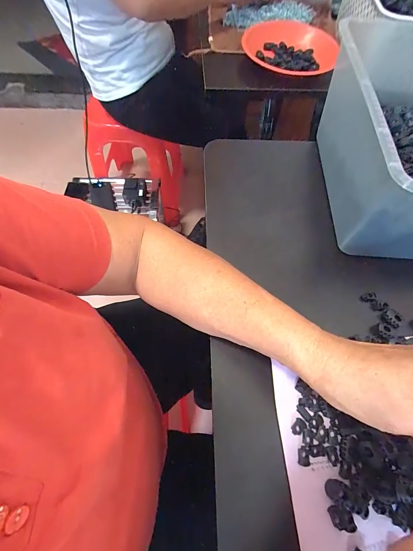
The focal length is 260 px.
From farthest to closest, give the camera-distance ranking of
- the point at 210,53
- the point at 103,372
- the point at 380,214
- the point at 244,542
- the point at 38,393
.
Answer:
the point at 210,53 > the point at 244,542 > the point at 380,214 > the point at 103,372 > the point at 38,393

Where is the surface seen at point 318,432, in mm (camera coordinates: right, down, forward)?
(107, 151, 253)

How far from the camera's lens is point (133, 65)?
76.7 centimetres

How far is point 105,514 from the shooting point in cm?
19.4

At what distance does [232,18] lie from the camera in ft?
2.007

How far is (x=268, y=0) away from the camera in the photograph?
650mm

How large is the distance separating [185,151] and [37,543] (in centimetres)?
104.3

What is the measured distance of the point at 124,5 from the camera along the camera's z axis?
53.5cm

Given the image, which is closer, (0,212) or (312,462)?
(0,212)

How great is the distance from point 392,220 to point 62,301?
1.080 ft

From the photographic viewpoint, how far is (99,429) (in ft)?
0.675

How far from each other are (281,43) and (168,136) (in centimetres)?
46.3

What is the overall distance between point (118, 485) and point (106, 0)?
33.80 inches

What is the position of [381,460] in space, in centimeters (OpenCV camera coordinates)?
(15.6, 16.5, 23.6)

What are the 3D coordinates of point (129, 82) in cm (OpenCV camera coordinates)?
(-22.5, -56.6, 77.3)

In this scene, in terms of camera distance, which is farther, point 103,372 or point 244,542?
point 244,542

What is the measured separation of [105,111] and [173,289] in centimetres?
84.5

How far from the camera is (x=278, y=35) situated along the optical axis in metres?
0.571

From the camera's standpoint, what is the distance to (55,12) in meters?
0.625

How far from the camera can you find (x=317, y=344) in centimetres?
20.5

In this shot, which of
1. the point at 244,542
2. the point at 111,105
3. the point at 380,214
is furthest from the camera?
the point at 111,105

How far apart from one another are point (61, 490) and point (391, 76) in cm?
74.8

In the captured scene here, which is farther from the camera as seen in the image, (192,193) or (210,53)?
(192,193)
